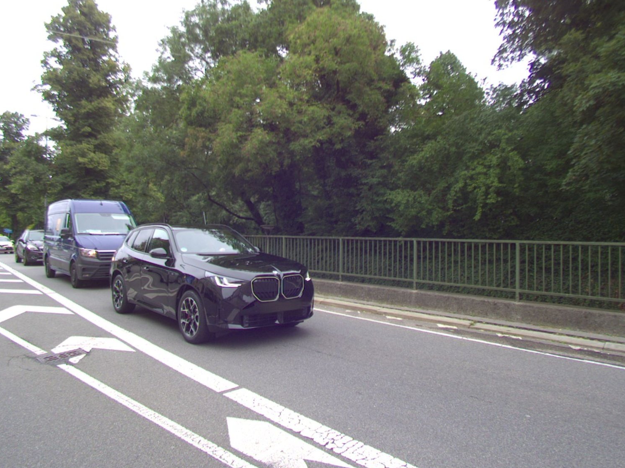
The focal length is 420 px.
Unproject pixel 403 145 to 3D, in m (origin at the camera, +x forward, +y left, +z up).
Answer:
(14.77, -3.15, 3.01)

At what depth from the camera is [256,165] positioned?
13.0 meters

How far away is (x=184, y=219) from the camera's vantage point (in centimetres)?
6575

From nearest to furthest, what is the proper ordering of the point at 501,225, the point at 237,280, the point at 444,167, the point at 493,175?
1. the point at 237,280
2. the point at 493,175
3. the point at 501,225
4. the point at 444,167

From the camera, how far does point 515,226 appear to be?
1303 cm

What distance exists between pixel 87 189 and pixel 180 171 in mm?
16503

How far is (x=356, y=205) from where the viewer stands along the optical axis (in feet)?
51.1

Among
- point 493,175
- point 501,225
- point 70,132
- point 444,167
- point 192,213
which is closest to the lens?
point 493,175

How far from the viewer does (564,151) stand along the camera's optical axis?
39.8ft

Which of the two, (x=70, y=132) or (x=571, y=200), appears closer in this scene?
(x=571, y=200)

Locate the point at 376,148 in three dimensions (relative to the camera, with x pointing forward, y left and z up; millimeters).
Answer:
(16673, -2505, 3274)

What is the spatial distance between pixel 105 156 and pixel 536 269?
34104 millimetres

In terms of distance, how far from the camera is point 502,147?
13659mm

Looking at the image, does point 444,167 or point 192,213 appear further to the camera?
point 192,213

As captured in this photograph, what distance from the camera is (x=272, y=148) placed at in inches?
513

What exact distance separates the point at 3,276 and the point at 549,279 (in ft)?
58.5

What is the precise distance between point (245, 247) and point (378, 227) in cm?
898

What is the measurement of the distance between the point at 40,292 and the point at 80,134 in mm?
26426

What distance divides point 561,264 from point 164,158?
55.8ft

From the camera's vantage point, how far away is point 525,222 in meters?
12.8

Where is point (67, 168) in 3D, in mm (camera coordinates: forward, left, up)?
(32250, 19644, 5110)

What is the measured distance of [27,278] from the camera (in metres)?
14.0

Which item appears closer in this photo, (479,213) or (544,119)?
(544,119)
